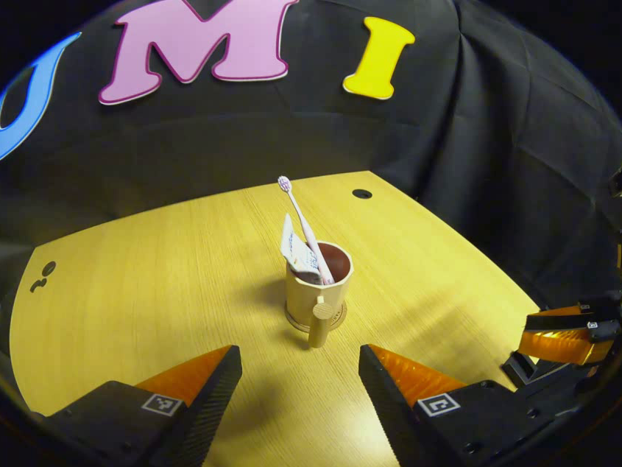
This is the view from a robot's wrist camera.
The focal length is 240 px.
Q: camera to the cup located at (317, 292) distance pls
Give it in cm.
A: roughly 23.2 cm
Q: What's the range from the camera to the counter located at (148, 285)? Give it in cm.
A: roughly 32.4 cm
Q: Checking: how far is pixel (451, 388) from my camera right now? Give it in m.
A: roughly 0.071 m
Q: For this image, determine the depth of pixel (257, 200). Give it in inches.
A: roughly 21.6 in
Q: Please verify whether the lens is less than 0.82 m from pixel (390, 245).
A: yes
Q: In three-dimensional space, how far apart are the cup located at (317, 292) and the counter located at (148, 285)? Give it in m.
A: roughly 0.301 m
